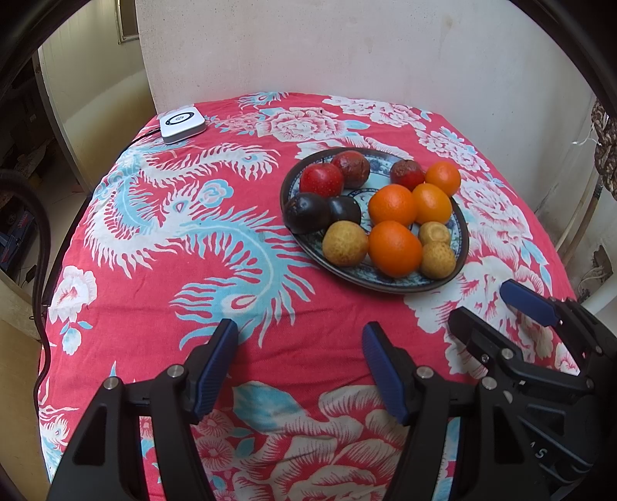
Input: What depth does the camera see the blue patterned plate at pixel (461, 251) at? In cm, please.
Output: 14.1 centimeters
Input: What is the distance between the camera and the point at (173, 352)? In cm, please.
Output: 11.3 centimeters
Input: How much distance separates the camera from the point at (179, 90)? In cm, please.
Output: 28.0 centimeters
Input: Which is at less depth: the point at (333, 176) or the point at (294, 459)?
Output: The point at (294, 459)
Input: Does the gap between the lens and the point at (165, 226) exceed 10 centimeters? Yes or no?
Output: Yes
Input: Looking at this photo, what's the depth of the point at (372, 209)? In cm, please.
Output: 14.5 centimeters
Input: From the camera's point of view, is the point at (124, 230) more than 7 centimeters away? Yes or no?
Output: Yes
